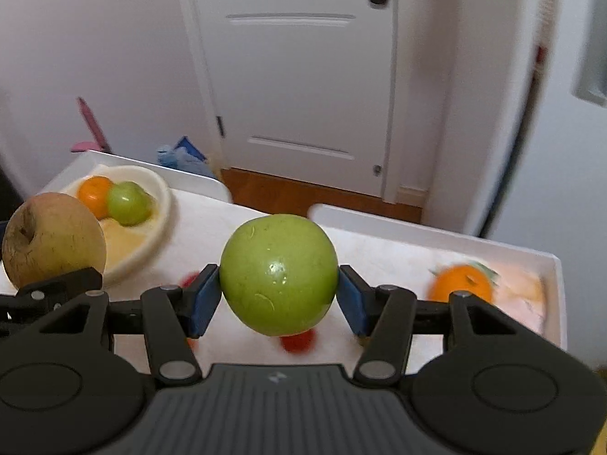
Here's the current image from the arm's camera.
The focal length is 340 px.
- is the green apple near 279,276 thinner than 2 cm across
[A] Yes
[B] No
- B
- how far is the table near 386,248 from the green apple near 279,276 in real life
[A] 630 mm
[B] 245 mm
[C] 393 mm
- B
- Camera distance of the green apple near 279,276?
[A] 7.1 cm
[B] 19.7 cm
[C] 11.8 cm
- C
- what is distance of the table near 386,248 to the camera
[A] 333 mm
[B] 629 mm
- A
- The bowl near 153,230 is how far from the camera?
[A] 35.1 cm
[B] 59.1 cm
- A
